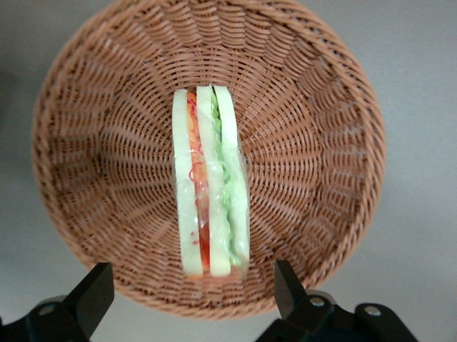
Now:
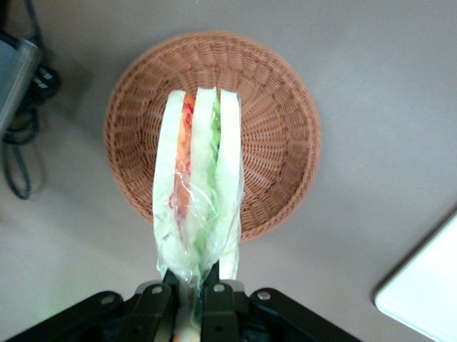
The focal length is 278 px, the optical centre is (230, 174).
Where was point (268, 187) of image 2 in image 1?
[298, 221]
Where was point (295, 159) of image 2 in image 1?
[339, 178]
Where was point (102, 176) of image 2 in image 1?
[51, 228]
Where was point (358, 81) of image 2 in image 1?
[421, 49]
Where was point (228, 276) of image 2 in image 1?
moved
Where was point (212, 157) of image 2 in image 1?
moved
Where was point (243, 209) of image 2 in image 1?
[263, 258]
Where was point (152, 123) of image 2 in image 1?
[113, 144]
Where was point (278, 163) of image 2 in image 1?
[310, 185]
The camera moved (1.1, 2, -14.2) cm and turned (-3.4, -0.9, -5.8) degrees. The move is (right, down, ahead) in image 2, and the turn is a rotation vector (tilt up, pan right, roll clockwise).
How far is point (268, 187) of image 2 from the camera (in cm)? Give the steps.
Match in image 1: (298, 221)
Lens distortion: small
Corrected for the turn = (298, 221) rotated by (3.4, 0.9, 5.8) degrees = (298, 211)
Disparity in x = 298 − 268 = 30 px
Pixels from centre = 298 − 230 = 68 px
Depth = (focal length × move right − pixels from centre × move ahead) / disparity = (278 × 1.1 − 68 × (-14.2)) / 30 = (305.8 − (-965.6)) / 30 = 1271.4 / 30 = 42.4 cm
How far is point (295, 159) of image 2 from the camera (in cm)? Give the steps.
Match in image 1: (339, 178)
Lens distortion: small
Corrected for the turn = (339, 178) rotated by (3.4, 0.9, 5.8) degrees = (344, 173)
Disparity in x = 344 − 295 = 49 px
Pixels from centre = 344 − 230 = 114 px
Depth = (focal length × move right − pixels from centre × move ahead) / disparity = (278 × 1.1 − 114 × (-14.2)) / 49 = (305.8 − (-1618.8)) / 49 = 1924.6 / 49 = 39.3 cm
